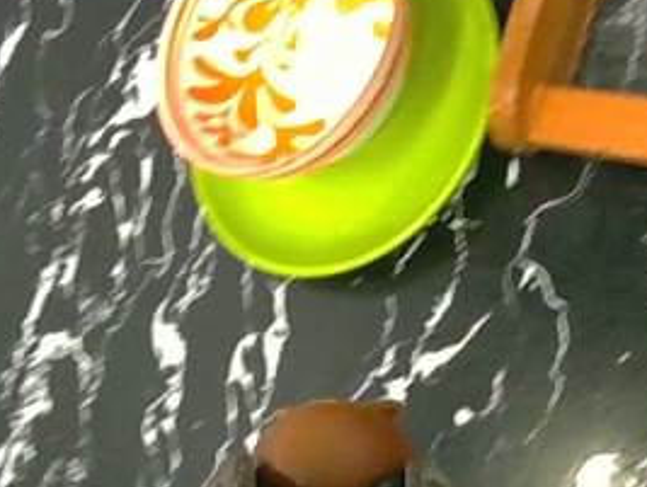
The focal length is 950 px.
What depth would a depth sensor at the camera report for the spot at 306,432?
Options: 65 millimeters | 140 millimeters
140 millimeters

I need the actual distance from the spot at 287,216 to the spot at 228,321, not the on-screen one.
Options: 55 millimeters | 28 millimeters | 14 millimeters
55 millimeters

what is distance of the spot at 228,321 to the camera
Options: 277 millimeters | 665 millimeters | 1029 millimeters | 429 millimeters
429 millimeters

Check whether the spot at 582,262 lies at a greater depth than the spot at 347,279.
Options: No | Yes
No

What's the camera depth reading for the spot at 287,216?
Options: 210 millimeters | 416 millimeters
416 millimeters

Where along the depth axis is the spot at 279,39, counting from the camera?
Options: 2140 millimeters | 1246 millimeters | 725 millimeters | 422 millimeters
422 millimeters

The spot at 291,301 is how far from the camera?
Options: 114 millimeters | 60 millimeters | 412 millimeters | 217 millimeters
412 millimeters

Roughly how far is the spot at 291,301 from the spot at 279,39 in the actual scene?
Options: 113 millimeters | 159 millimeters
113 millimeters

